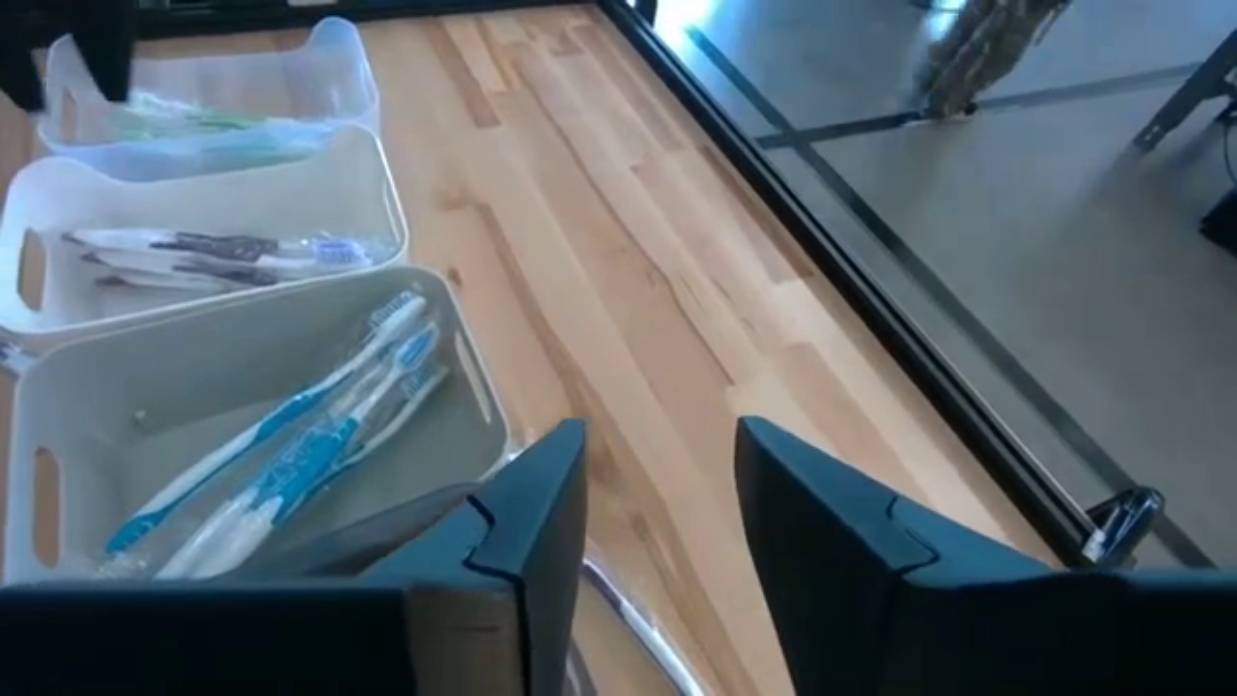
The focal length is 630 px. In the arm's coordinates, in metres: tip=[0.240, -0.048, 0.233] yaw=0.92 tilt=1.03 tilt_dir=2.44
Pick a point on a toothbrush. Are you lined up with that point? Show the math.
Toothbrush: pixel (397, 312)
Going straight down, the gripper lands: below the picture
Offset right in the picture ≈ -0.114 m
Offset up in the picture ≈ 0.167 m
Picture right, in the arm's axes = (cos(yaw), sin(yaw)) = (cos(0.92), sin(0.92)) = (0.606, 0.796)
Picture up, in the arm's axes = (-sin(yaw), cos(yaw)) = (-0.796, 0.606)
Move = offset right × picture right + offset up × picture up = -0.114 × (0.606, 0.796) + 0.167 × (-0.796, 0.606) = (-0.202, 0.010) m
Goal = tip + move = (0.240, -0.048) + (-0.202, 0.010) = (0.038, -0.038) m
Length of the move = √((-0.202)² + 0.010²) = 0.202 m
Lined up (within 0.02 m)? 0.202 ≥ 0.02, so no
